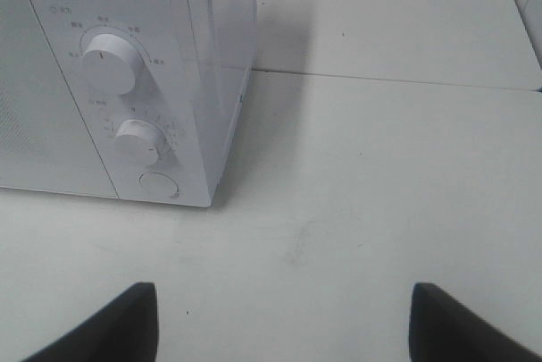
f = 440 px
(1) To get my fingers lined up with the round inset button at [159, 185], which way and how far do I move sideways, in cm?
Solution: 11.2cm to the left
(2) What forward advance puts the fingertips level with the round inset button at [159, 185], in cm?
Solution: 29.4cm
